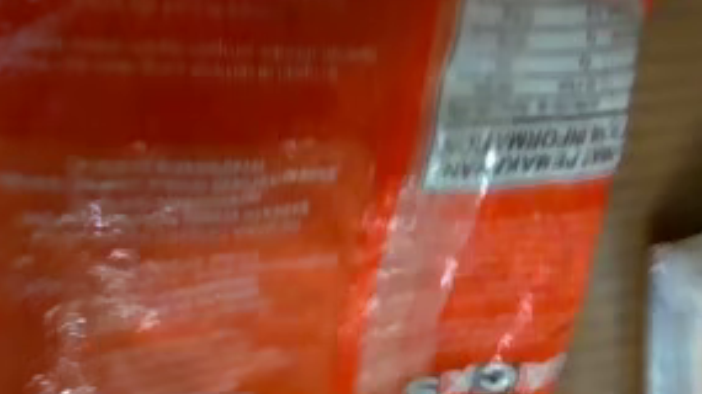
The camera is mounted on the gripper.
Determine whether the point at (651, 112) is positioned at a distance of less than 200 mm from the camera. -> Yep
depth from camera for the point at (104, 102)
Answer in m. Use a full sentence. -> The point at (104, 102) has a depth from the camera of 0.113 m.
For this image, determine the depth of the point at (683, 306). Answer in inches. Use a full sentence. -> Seen from the camera, the point at (683, 306) lies at a depth of 5.8 in.
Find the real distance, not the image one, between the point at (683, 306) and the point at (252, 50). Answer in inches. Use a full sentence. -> From the point at (683, 306) to the point at (252, 50) it is 3.6 in.
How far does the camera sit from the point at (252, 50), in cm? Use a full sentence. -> Along the camera's viewing axis, the point at (252, 50) is 11.3 cm out.
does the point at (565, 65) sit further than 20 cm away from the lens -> Nope
